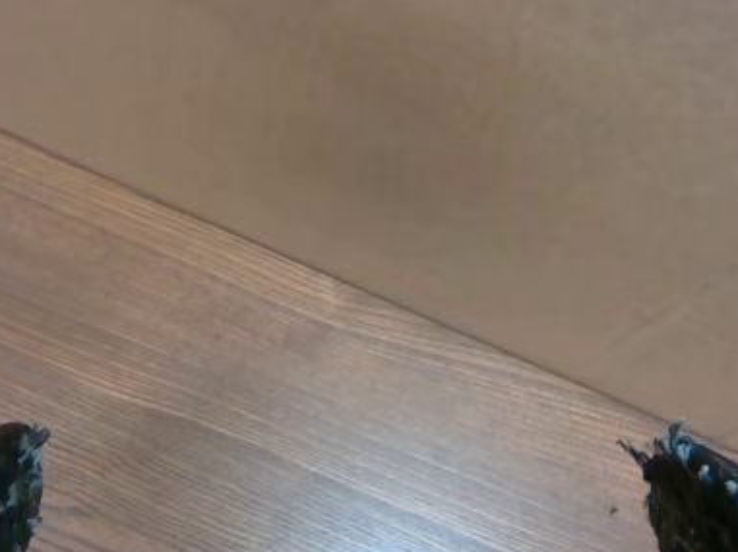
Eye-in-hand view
Relative to my fingers, the plain brown board at (582, 113) is on my right.
Along the tool axis, the plain brown board at (582, 113) sits beyond the tool tip by 0.278 meters.
